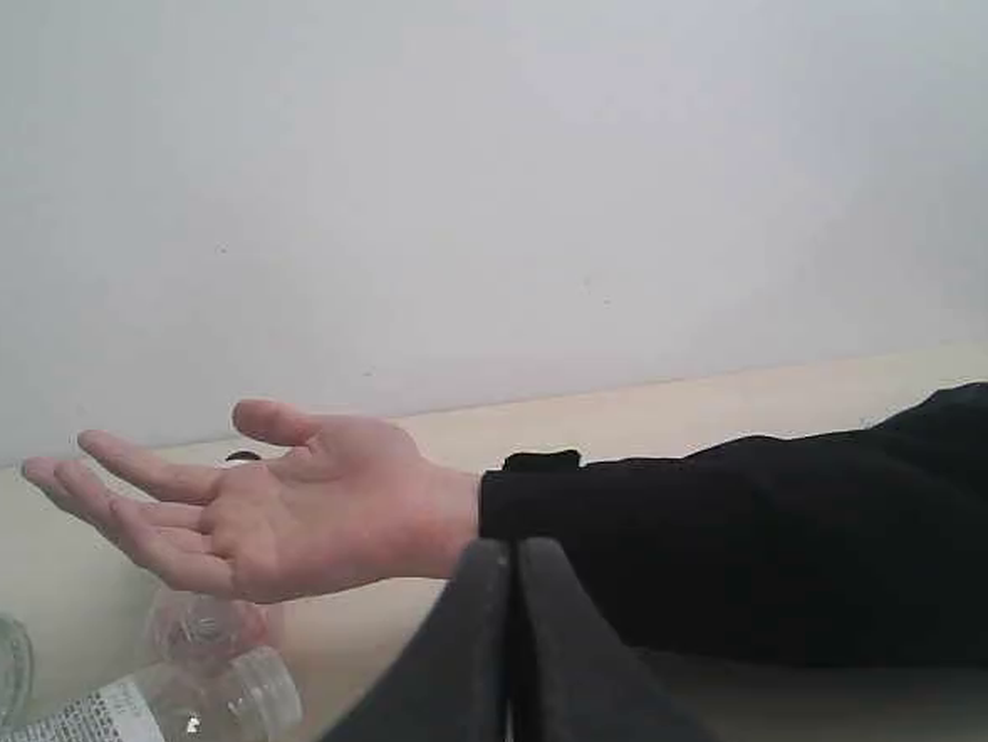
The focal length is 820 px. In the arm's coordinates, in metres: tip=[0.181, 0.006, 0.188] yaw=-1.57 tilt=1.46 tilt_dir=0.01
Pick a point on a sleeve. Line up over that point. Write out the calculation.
Sleeve: at (779, 538)
Where the gripper would land: below the image
Error right in the image ≈ 0.089 m
Error up in the image ≈ 0.157 m
Image right, in the arm's axes = (cos(yaw), sin(yaw)) = (cos(-1.57), sin(-1.57)) = (0.001, -1.000)
Image up, in the arm's axes = (-sin(yaw), cos(yaw)) = (1.000, 0.001)
Move = error right · image right + error up · image up = 0.089 · (0.001, -1.000) + 0.157 · (1.000, 0.001) = (0.157, -0.089) m
Target = tip + move = (0.181, 0.006) + (0.157, -0.089) = (0.338, -0.083) m
Distance to move = √(0.157² + (-0.089)²) = 0.180 m
Lined up already (within 0.02 m)? 0.180 ≥ 0.02, so no
